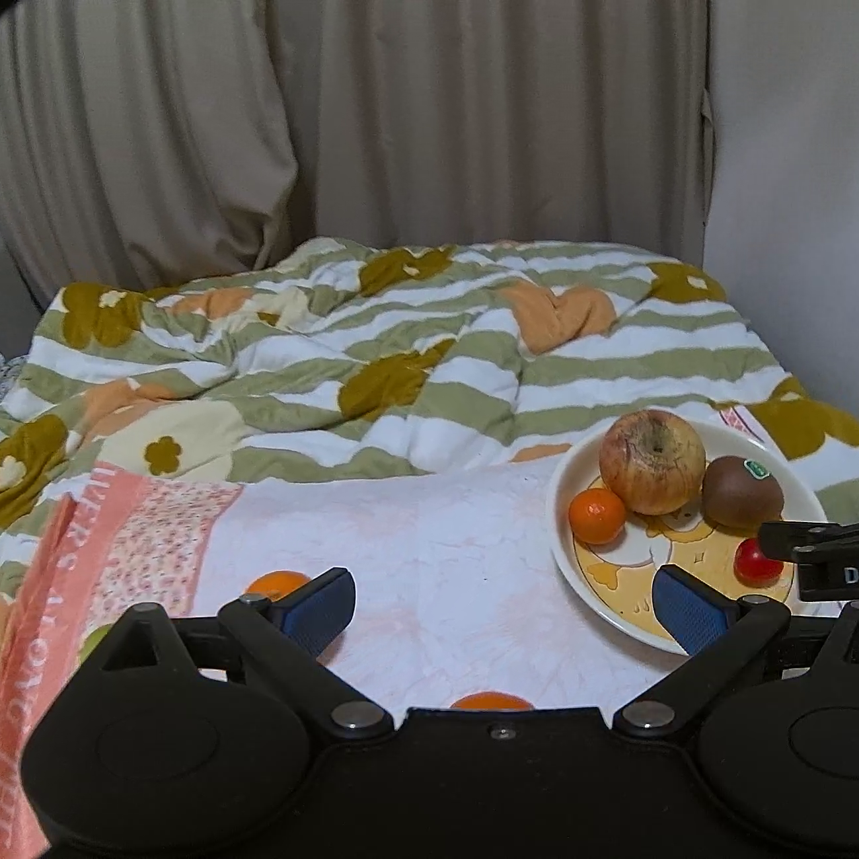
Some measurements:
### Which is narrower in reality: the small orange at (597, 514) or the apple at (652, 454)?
small orange

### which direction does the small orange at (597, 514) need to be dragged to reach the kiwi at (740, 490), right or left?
right

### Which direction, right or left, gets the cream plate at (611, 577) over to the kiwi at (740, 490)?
right

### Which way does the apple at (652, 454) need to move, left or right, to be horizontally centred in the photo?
left

